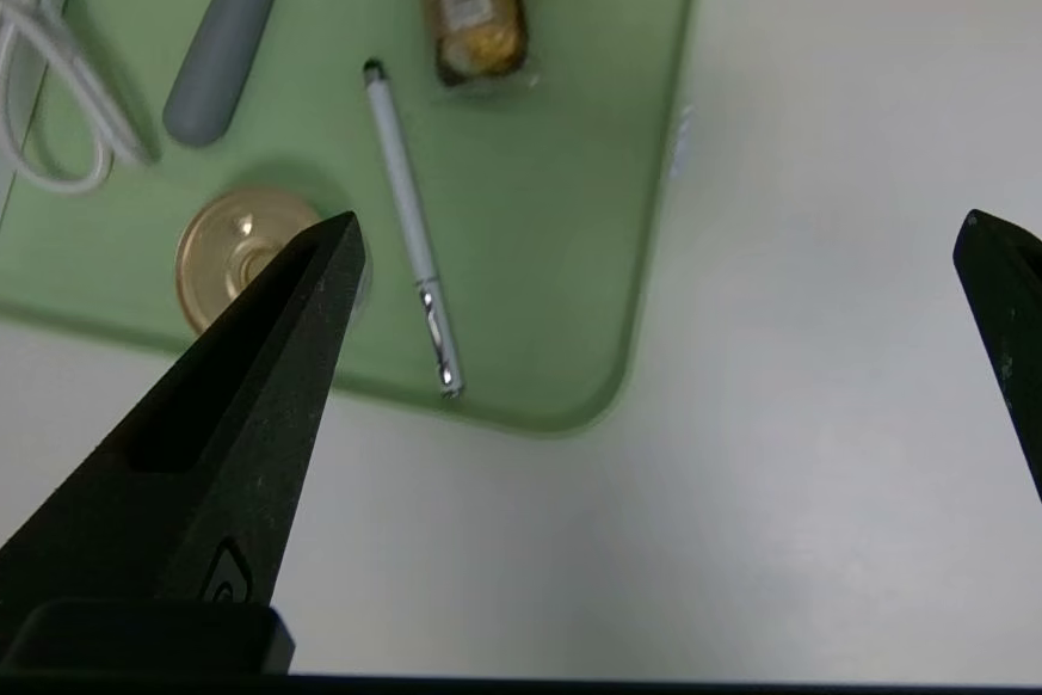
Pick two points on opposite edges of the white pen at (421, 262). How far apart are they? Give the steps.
True span ≈ 14.0 cm
Edges: (371, 59), (455, 395)
Span in the image = √((455 - 371)² + (395 - 59)²) = 346 px
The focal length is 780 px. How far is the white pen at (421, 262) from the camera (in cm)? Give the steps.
Distance = focal length × true span / span in the image = 780 × 14.0 / 346 = 31.6 cm
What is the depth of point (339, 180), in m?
0.320
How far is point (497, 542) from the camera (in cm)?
31.7
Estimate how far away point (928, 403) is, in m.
0.295
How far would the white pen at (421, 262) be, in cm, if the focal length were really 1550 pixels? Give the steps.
Distance = focal length × true span / span in the image = 1550 × 14.0 / 346 = 62.7 cm
